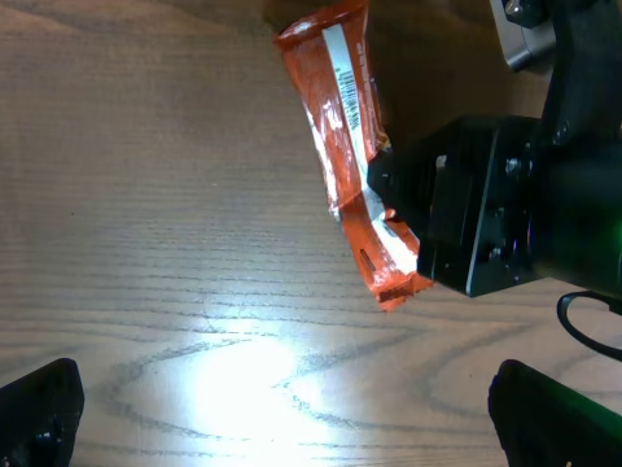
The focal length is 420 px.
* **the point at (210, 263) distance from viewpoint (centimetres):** 25.3
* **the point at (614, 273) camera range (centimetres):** 13.4
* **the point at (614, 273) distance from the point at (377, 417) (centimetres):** 20.4
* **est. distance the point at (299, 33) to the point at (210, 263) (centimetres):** 13.8
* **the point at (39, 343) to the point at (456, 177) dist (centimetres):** 25.0
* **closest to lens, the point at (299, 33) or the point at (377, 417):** point at (299, 33)
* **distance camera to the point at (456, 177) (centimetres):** 15.2
